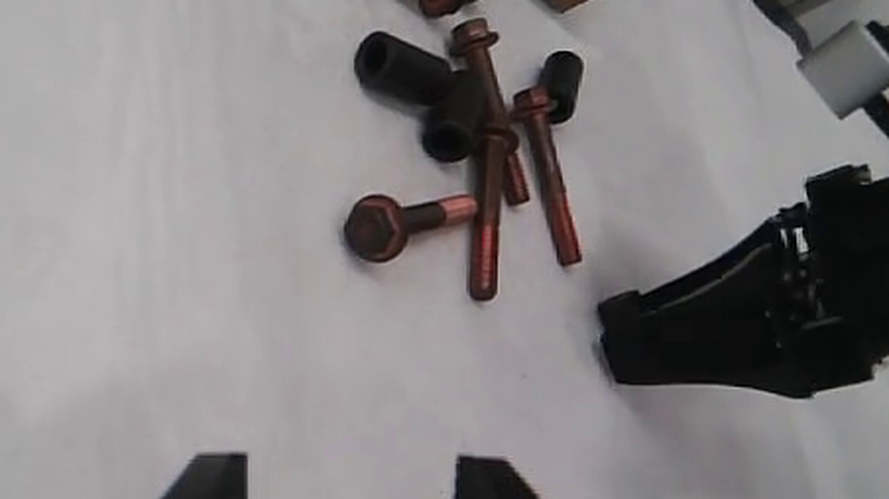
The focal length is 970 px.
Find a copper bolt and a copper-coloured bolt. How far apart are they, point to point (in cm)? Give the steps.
Copper bolt: pixel (473, 36), depth ≈ 37.5 cm
Copper-coloured bolt: pixel (530, 103), depth ≈ 39.6 cm
Gap in the image plane ≈ 3.4 cm
Depth gap = 39.6 - 37.5 = 2.1 cm
Distance = √(gap in the image plane² + depth gap²) = √(3.4² + 2.1²) = 4.0 cm
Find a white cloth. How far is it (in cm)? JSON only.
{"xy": [50, 138], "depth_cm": 22.5}
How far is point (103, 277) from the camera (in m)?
0.222
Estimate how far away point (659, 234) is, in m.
0.478
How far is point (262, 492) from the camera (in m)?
0.235
